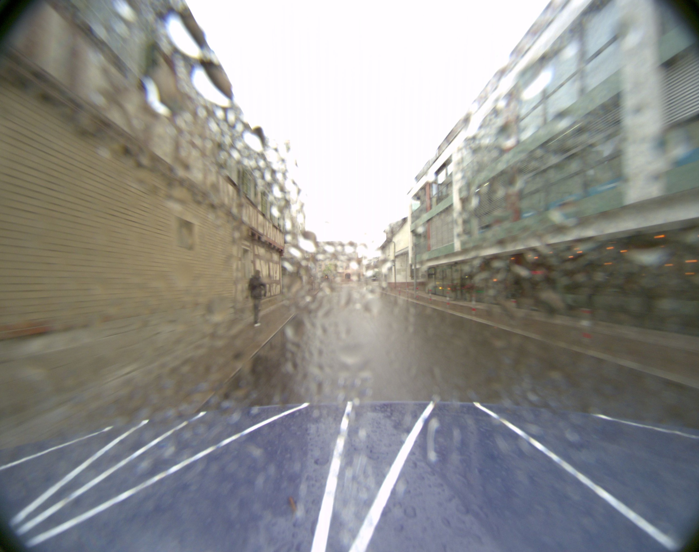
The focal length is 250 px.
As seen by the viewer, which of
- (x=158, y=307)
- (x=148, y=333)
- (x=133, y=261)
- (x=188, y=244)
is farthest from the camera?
(x=188, y=244)

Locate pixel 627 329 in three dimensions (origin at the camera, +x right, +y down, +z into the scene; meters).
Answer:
(7.87, 1.44, 6.99)

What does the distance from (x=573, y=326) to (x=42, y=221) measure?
1176cm

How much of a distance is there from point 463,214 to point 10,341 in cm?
1510

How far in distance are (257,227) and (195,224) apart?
470 centimetres

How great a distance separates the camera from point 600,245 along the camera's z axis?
303 inches

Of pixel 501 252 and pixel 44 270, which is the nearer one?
pixel 44 270

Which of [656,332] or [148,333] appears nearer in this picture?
[148,333]

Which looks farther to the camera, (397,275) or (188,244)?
(397,275)

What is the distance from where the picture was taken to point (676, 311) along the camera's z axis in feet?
20.3

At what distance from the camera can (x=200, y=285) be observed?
6041mm

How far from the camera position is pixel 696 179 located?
15.2ft

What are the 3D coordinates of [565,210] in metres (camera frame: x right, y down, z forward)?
(6.35, -2.01, 7.26)

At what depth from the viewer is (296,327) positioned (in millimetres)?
8257

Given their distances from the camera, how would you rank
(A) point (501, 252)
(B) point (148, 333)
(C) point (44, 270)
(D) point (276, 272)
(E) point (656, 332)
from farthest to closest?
(D) point (276, 272), (A) point (501, 252), (E) point (656, 332), (B) point (148, 333), (C) point (44, 270)

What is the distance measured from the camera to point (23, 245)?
260 centimetres

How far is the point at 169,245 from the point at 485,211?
1225 cm

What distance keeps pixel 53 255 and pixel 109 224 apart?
0.90m

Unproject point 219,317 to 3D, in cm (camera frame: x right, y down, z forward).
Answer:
(-370, 111, 694)

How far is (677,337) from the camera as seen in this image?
6.08 metres

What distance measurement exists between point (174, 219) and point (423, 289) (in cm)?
2455

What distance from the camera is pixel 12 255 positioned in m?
2.51

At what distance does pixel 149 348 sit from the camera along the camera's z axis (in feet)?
14.0
